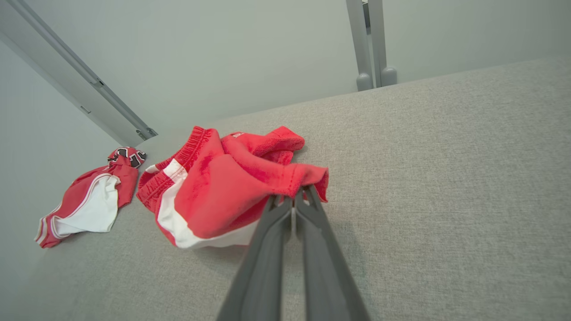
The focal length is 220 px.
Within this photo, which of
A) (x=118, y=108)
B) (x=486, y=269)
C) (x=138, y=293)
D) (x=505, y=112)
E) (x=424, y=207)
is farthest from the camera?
(x=118, y=108)

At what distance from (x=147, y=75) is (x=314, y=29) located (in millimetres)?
649

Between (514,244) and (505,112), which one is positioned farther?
(505,112)

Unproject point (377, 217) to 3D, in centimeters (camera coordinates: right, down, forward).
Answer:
(8.7, 5.5, 20.9)

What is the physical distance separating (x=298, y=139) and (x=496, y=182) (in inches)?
8.15

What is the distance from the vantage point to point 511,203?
0.580 feet

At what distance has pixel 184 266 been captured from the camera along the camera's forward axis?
25.6 cm

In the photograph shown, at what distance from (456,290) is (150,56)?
3.167 ft

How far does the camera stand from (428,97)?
0.992 ft

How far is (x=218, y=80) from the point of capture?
769 millimetres

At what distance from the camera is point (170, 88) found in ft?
2.782

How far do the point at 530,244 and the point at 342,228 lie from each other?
0.462 feet

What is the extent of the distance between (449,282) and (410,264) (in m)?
0.028

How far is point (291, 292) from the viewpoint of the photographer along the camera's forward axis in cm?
18.8

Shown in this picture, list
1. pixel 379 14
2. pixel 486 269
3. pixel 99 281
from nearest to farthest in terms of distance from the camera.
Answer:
1. pixel 486 269
2. pixel 99 281
3. pixel 379 14

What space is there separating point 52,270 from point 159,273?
0.945 feet

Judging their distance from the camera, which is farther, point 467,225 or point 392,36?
point 392,36

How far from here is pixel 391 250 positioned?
7.36 inches

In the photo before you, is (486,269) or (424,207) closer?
(486,269)

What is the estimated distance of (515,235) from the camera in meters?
0.162

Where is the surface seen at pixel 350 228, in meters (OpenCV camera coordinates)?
(0.063, 0.066, 0.211)

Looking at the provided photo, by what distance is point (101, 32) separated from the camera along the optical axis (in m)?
0.723

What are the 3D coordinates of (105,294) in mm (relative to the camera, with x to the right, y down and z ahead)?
(-239, 179, 281)
